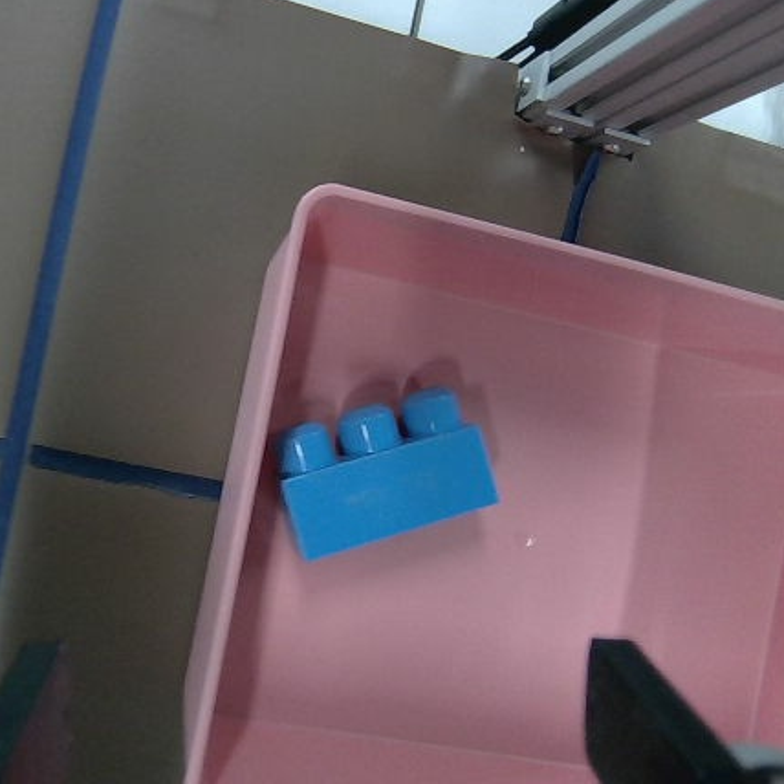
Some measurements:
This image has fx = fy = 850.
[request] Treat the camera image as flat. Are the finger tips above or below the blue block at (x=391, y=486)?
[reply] below
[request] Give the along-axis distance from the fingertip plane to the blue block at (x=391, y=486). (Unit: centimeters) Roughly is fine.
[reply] 21 centimetres
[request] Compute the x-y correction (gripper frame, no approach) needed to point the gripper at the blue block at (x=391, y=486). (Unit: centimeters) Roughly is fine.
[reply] right by 4 centimetres; down by 3 centimetres
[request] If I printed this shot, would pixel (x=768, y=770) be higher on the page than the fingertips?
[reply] no
